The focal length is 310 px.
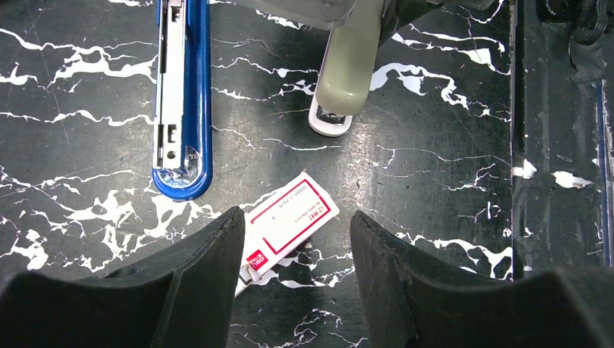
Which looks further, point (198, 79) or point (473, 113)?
point (473, 113)

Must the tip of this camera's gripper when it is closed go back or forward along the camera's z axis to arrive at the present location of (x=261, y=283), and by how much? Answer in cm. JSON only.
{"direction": "forward", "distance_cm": 5.3}

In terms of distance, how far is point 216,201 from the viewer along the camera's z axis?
208 millimetres

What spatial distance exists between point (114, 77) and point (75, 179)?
74 millimetres

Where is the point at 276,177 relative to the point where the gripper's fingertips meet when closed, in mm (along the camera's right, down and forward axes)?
(-14, -18, 64)

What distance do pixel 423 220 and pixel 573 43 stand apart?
19.9 cm

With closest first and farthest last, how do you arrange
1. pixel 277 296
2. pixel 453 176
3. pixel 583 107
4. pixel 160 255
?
pixel 160 255 < pixel 277 296 < pixel 453 176 < pixel 583 107

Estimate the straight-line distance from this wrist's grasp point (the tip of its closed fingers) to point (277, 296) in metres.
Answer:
0.080

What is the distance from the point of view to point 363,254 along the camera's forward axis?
11.9 centimetres

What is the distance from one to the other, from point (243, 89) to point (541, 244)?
0.795 feet

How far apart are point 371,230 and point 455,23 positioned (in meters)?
0.215

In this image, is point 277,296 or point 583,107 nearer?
point 277,296

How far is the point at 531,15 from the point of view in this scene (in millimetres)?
255

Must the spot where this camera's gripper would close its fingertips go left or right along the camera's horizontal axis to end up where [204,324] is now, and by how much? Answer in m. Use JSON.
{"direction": "left", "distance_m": 0.025}

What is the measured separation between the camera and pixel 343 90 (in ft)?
0.557

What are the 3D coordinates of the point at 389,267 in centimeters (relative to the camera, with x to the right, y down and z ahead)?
(2.4, 2.4, 8.3)

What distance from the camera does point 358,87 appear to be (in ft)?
0.561

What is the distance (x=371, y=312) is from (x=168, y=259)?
6.7 cm

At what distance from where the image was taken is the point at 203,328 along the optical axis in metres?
0.087

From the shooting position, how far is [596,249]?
22.7 cm

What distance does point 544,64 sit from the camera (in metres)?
0.249

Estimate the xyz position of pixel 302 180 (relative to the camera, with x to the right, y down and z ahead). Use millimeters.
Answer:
(1, 2, 193)

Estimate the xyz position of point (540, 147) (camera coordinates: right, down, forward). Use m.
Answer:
(0.184, -0.023, 0.238)

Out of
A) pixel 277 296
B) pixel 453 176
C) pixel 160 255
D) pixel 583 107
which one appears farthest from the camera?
pixel 583 107

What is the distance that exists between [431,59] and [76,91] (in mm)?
256

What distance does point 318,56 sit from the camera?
0.230 meters

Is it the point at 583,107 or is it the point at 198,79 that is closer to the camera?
the point at 198,79
